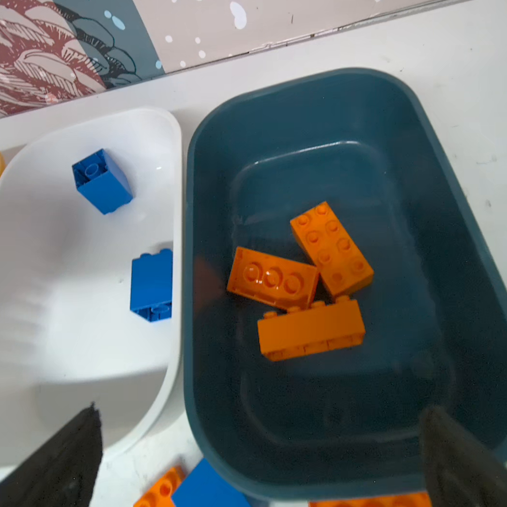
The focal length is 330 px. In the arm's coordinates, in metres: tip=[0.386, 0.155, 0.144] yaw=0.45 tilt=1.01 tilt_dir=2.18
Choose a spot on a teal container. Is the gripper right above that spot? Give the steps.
Teal container: pixel (306, 426)
Where the gripper would land: (307, 430)
Error right in the image ~ -0.001 m
Error up in the image ~ 0.003 m
Image right, in the arm's axes = (cos(yaw), sin(yaw)) = (cos(0.45), sin(0.45)) = (0.900, 0.435)
Image up, in the arm's axes = (-sin(yaw), cos(yaw)) = (-0.435, 0.900)
Move = error right * image right + error up * image up = -0.001 * (0.900, 0.435) + 0.003 * (-0.435, 0.900) = (-0.002, 0.002) m
Goal = tip + move = (0.386, 0.155) + (-0.002, 0.002) = (0.384, 0.157) m
Distance to move = sqrt((-0.002)**2 + 0.002**2) = 0.003 m
Lined up (within 0.02 m)? 0.003 < 0.02, so yes
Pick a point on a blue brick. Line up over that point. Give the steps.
Blue brick: pixel (100, 178)
Where the gripper would land: (307, 430)
Error right in the image ~ -0.159 m
Error up in the image ~ 0.178 m
Image right, in the arm's axes = (cos(yaw), sin(yaw)) = (cos(0.45), sin(0.45)) = (0.900, 0.435)
Image up, in the arm's axes = (-sin(yaw), cos(yaw)) = (-0.435, 0.900)
Move = error right * image right + error up * image up = -0.159 * (0.900, 0.435) + 0.178 * (-0.435, 0.900) = (-0.221, 0.091) m
Goal = tip + move = (0.386, 0.155) + (-0.221, 0.091) = (0.165, 0.246) m
Distance to move = sqrt((-0.221)**2 + 0.091**2) = 0.239 m
Lined up before the move (within 0.02 m)? 0.239 >= 0.02, so no
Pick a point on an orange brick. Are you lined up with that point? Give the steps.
Orange brick: pixel (319, 231)
Where the gripper would land: (307, 430)
Error right in the image ~ 0.020 m
Error up in the image ~ 0.119 m
Image right, in the arm's axes = (cos(yaw), sin(yaw)) = (cos(0.45), sin(0.45)) = (0.900, 0.435)
Image up, in the arm's axes = (-sin(yaw), cos(yaw)) = (-0.435, 0.900)
Move = error right * image right + error up * image up = 0.020 * (0.900, 0.435) + 0.119 * (-0.435, 0.900) = (-0.034, 0.116) m
Goal = tip + move = (0.386, 0.155) + (-0.034, 0.116) = (0.352, 0.271) m
Distance to move = sqrt((-0.034)**2 + 0.116**2) = 0.121 m
Lined up (within 0.02 m)? 0.121 >= 0.02, so no
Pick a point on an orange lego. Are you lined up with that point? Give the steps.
Orange lego: pixel (319, 329)
Where the gripper would land: (307, 430)
Error right in the image ~ 0.014 m
Error up in the image ~ 0.050 m
Image right, in the arm's axes = (cos(yaw), sin(yaw)) = (cos(0.45), sin(0.45)) = (0.900, 0.435)
Image up, in the arm's axes = (-sin(yaw), cos(yaw)) = (-0.435, 0.900)
Move = error right * image right + error up * image up = 0.014 * (0.900, 0.435) + 0.050 * (-0.435, 0.900) = (-0.009, 0.051) m
Goal = tip + move = (0.386, 0.155) + (-0.009, 0.051) = (0.377, 0.206) m
Distance to move = sqrt((-0.009)**2 + 0.051**2) = 0.052 m
Lined up (within 0.02 m)? 0.052 >= 0.02, so no
